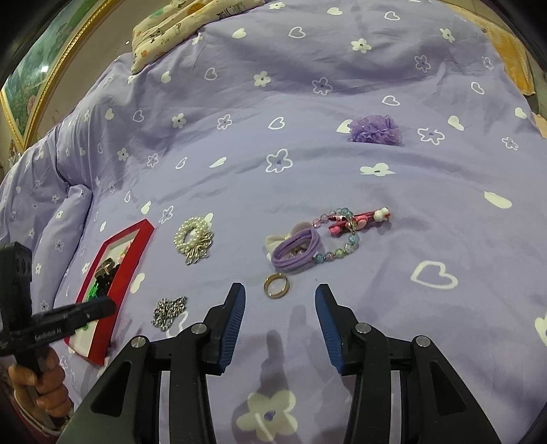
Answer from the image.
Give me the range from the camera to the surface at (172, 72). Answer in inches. Around 15.6 in.
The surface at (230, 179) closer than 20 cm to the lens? No.
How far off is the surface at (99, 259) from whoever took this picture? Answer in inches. Around 15.3 in.
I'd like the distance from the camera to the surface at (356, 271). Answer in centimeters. Around 16.3 cm.
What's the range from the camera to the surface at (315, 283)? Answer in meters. Around 0.171 m.
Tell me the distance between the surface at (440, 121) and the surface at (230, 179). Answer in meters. Around 0.410 m.
